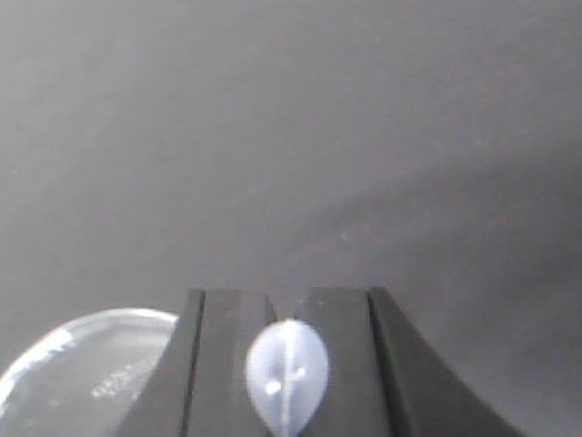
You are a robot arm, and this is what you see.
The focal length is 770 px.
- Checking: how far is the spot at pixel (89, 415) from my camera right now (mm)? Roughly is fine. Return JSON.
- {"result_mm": 165}
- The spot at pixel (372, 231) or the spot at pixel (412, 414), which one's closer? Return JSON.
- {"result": "spot at pixel (412, 414)"}
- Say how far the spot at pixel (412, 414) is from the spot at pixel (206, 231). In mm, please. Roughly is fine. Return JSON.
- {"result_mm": 182}
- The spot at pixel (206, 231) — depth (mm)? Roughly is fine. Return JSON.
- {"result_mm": 258}
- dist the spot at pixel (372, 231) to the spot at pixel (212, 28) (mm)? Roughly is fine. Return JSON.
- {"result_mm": 107}
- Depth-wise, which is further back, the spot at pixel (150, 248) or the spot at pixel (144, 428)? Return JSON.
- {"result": "spot at pixel (150, 248)"}
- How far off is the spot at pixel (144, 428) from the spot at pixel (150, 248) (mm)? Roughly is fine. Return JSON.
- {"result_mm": 186}
